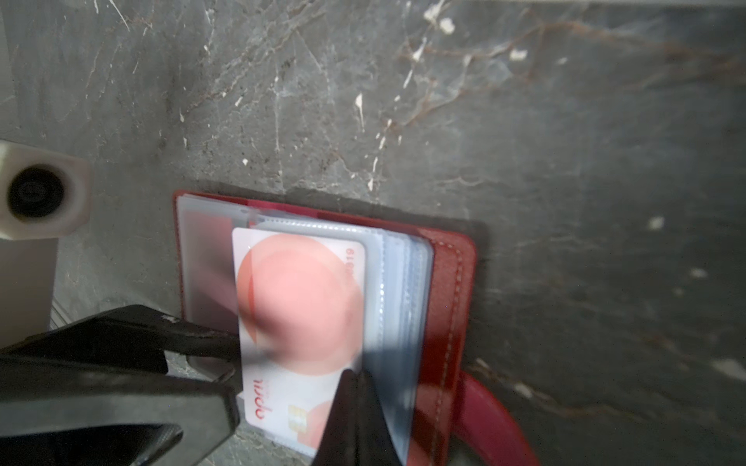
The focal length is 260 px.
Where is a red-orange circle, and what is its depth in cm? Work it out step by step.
Position in the image: (299, 290)
Endpoints: (299, 235), (299, 373)
Size in pixels = 373 - 235 = 138 px
Physical size ≈ 5.3 cm
Distance from the camera = focal length · physical size / size in pixels = 260 · 5.3 / 138 = 10.0 cm
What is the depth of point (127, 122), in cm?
18.8
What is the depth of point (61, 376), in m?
0.080
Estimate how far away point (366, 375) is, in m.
0.087
